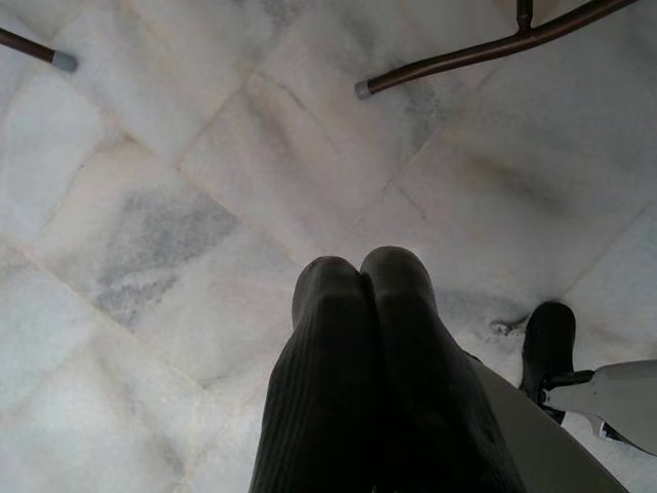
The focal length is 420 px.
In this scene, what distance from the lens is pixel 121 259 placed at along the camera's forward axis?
0.668 m

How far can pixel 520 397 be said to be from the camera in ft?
0.550

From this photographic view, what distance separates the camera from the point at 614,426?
439mm

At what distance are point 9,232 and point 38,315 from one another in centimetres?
14.3

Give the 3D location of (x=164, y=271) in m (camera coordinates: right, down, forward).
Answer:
(-0.266, 0.038, 0.667)

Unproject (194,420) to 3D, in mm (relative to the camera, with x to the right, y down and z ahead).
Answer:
(-219, 278, 668)

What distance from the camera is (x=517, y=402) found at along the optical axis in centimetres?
16.3

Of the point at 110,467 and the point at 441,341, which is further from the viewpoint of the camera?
the point at 110,467

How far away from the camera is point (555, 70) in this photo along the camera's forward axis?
649 mm

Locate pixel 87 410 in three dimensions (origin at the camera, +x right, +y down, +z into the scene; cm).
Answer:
(-39.4, 26.3, 67.2)

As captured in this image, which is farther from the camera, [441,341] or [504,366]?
[504,366]

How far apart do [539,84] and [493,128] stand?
0.101m

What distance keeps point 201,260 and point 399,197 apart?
33.1 centimetres

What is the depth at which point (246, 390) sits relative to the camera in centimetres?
66.5

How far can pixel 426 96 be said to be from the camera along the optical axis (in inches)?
25.80

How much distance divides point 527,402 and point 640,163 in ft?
2.154

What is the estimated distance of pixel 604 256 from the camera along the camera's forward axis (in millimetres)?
648

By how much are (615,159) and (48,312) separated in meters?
0.937

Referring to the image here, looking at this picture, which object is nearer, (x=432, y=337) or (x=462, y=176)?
(x=432, y=337)

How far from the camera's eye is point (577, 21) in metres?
0.440

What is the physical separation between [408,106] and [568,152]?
0.262 meters
